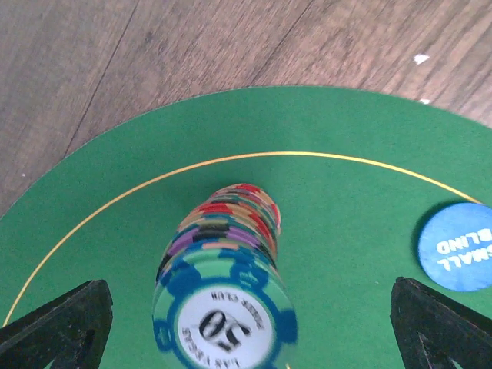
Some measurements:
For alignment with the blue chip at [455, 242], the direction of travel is right.
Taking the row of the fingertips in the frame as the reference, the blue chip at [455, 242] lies above it.
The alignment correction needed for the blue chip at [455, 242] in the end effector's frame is 4.3 in to the right and 0.9 in down.
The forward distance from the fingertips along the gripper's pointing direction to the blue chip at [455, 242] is 2.4 in.
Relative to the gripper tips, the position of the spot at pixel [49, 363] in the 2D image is lower.
